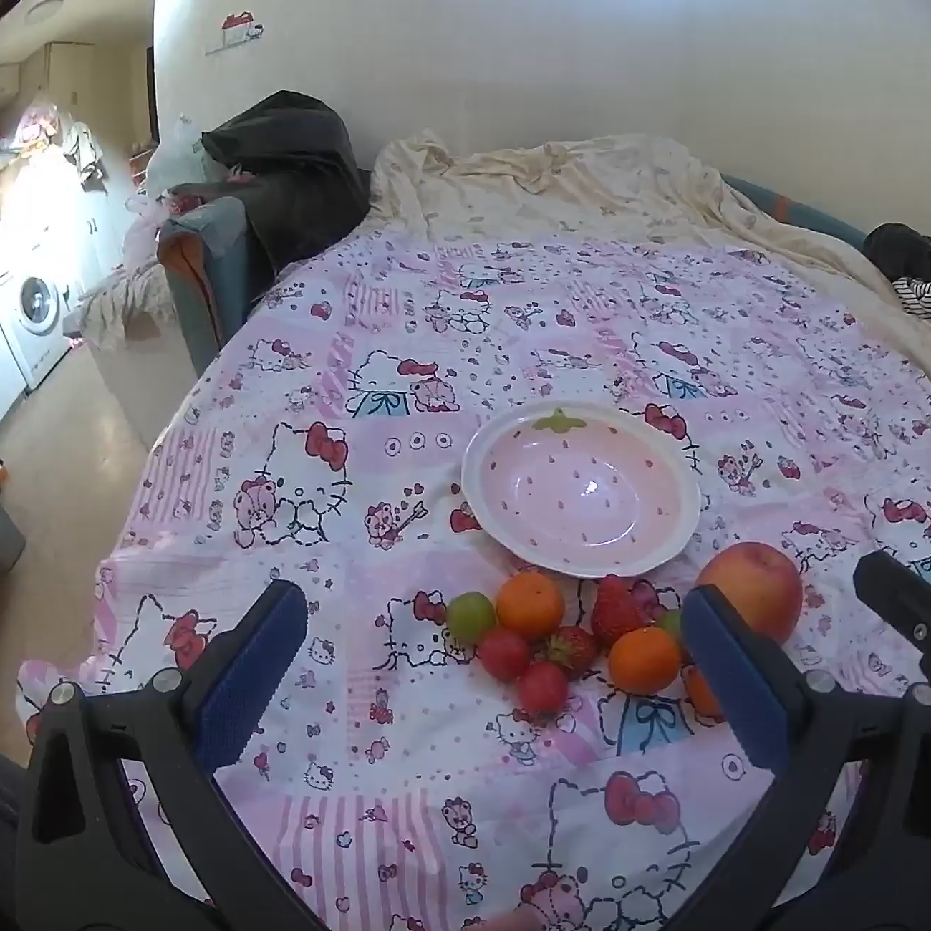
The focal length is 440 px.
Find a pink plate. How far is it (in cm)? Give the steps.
Pixel: (575, 486)
Opposite edges: (464, 453), (697, 523)
Apparent span = sqrt((697 - 464)**2 + (523 - 453)**2) = 243 px
Real span ~ 19.8 cm
Distance from the camera = focal length * real span / apparent span = 440 * 19.8 / 243 = 35.9 cm
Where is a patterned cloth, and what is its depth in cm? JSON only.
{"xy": [392, 780], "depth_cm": 18.4}
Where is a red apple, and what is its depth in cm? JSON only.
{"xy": [758, 580], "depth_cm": 23.1}
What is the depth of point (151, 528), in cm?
28.1
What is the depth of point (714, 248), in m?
0.939
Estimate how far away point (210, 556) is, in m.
0.266
